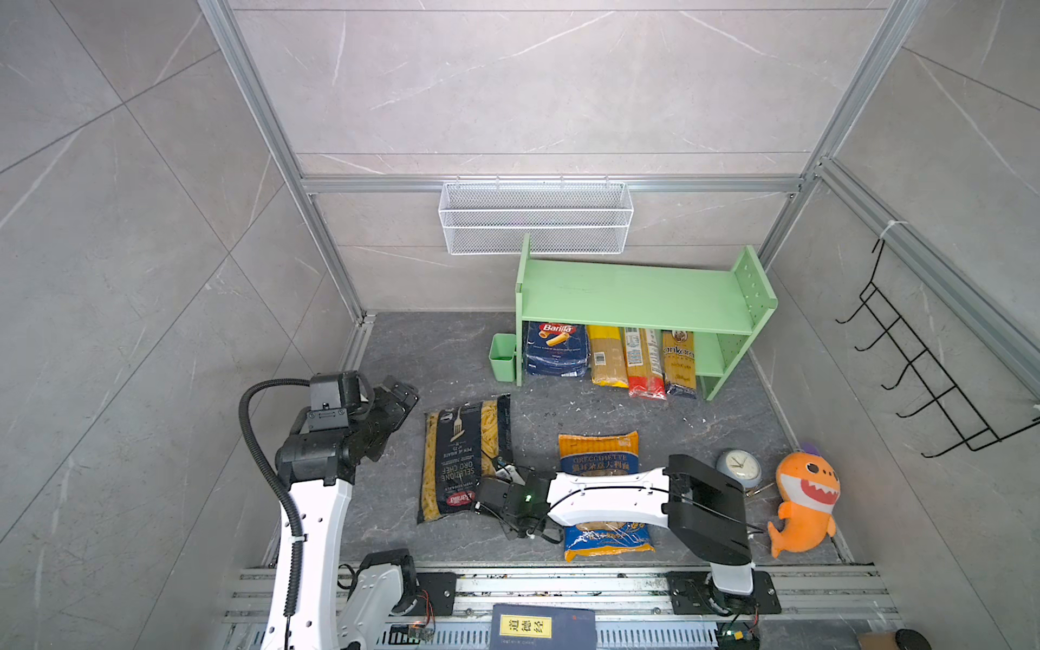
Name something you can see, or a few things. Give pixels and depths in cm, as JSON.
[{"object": "blue Barilla rigatoni box", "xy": [559, 349], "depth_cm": 90.0}, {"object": "yellow spaghetti bag", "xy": [606, 343], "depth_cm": 95.5}, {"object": "green two-tier shelf", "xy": [707, 302], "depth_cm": 92.1}, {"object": "orange monster plush toy", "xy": [808, 483], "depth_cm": 80.1}, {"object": "white wire mesh basket", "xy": [563, 222], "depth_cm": 90.0}, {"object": "small green cup", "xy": [502, 353], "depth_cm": 109.0}]
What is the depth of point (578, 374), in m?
0.913
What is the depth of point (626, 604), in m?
0.745
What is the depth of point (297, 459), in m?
0.454
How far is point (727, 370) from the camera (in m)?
0.917
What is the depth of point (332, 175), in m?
0.923
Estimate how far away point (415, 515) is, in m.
0.840
